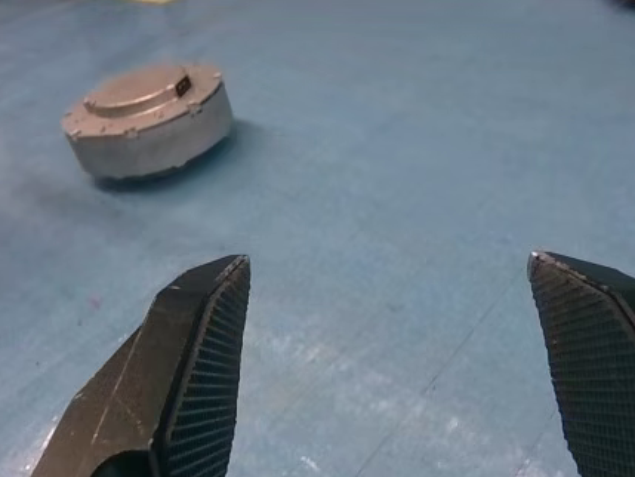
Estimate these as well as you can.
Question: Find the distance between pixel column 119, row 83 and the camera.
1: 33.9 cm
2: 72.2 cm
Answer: 1

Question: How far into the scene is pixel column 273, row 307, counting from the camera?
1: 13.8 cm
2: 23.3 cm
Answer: 2

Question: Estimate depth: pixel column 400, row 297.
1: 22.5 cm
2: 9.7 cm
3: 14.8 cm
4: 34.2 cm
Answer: 1

